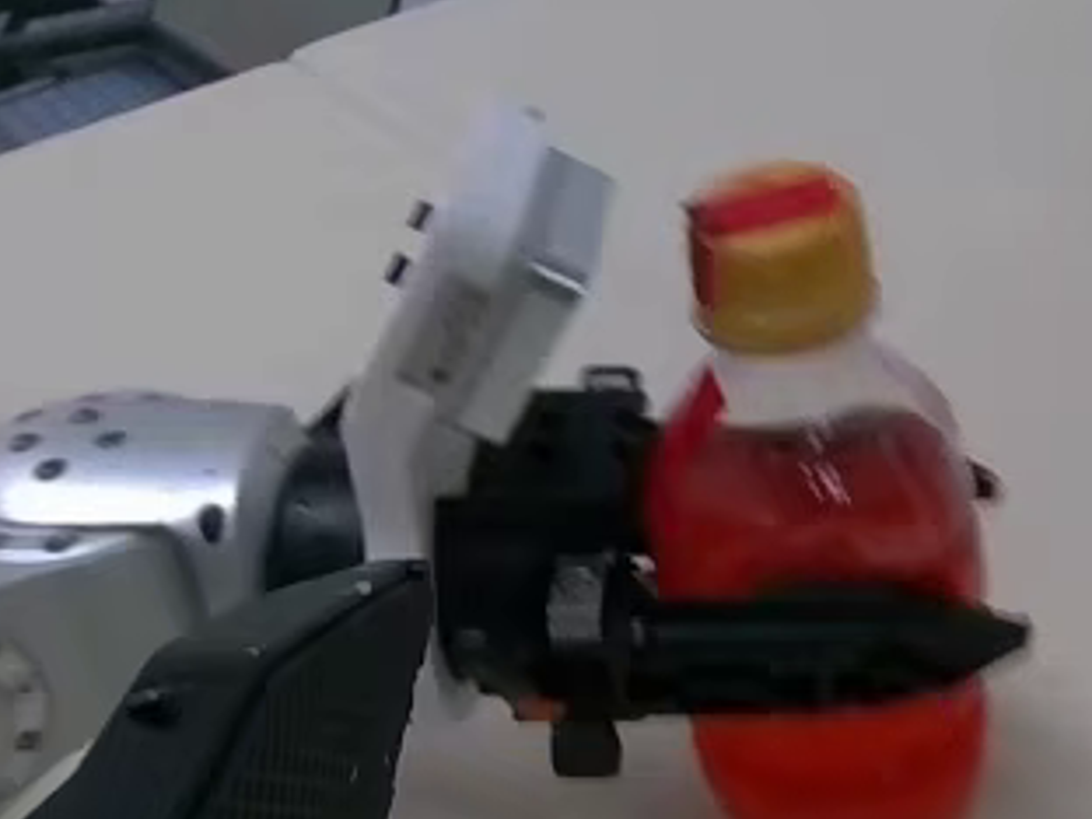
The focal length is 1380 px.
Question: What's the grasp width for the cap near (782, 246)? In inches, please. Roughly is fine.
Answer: about 1 in

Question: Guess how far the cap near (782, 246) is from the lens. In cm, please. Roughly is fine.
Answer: about 22 cm

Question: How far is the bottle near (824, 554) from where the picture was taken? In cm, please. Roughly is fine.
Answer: about 24 cm

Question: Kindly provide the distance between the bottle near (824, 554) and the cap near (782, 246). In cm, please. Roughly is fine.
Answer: about 6 cm

